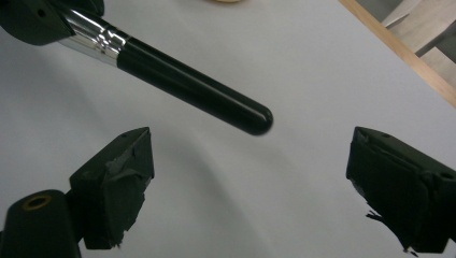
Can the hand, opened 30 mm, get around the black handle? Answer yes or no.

Yes.

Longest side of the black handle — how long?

74 mm.

